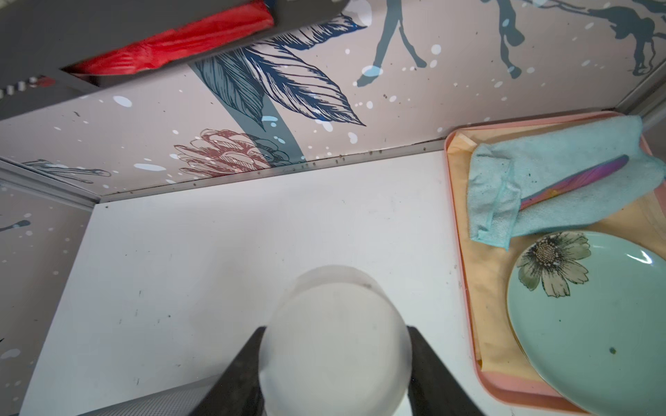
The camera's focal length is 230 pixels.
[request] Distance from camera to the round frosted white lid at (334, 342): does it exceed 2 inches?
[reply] Yes.
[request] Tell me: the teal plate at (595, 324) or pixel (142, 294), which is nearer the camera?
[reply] The teal plate at (595, 324).
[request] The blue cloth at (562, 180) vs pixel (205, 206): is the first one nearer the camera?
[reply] Yes.
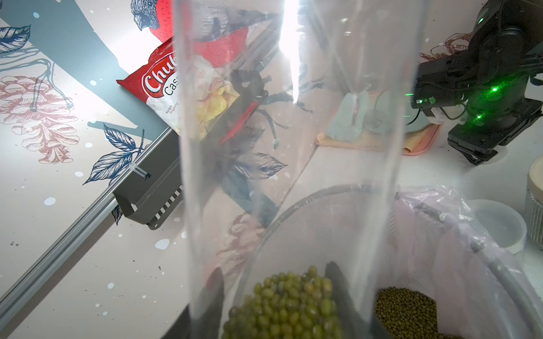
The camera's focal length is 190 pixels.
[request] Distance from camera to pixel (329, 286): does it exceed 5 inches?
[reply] No.
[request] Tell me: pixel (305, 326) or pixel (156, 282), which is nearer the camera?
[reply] Pixel (305, 326).
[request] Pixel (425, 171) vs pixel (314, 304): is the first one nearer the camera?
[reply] No.
